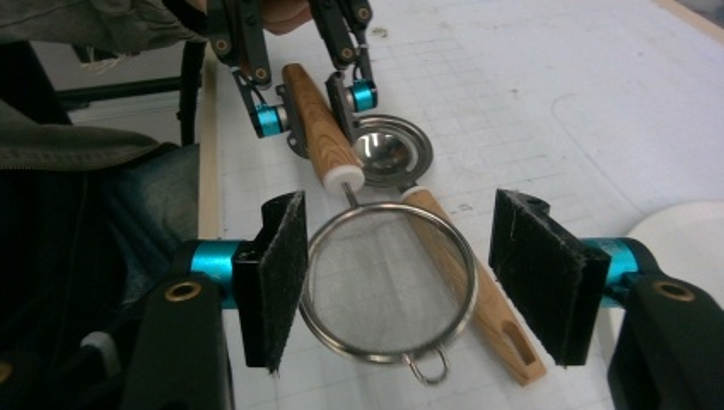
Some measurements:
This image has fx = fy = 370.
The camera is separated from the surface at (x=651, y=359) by 6 cm.
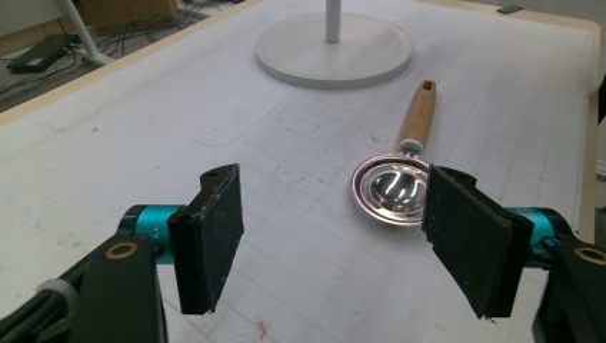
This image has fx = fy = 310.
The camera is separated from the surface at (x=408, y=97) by 34 cm.
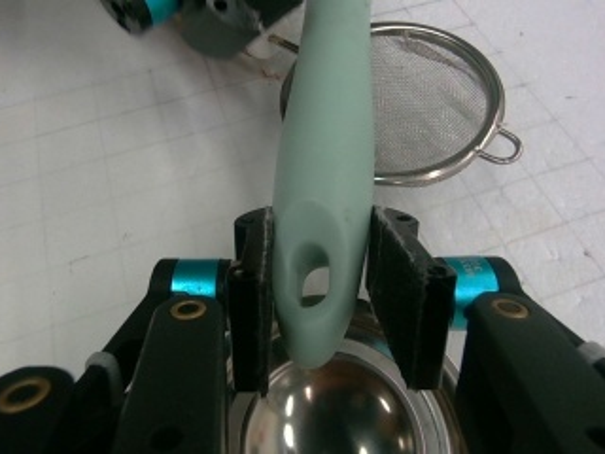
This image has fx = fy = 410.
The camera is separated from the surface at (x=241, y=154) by 15 cm.
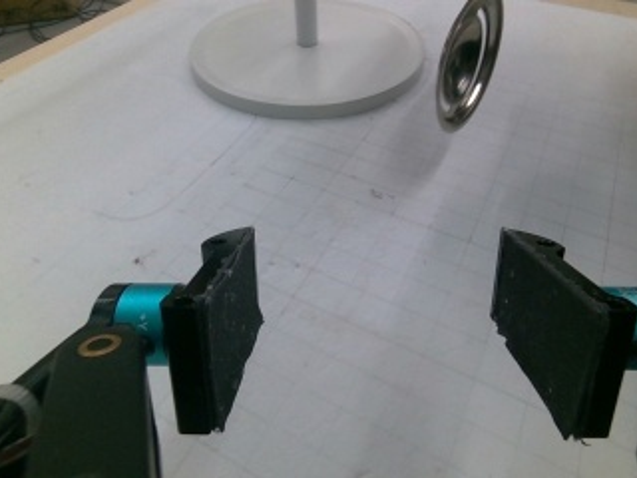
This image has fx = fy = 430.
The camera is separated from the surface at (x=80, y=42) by 42 cm.
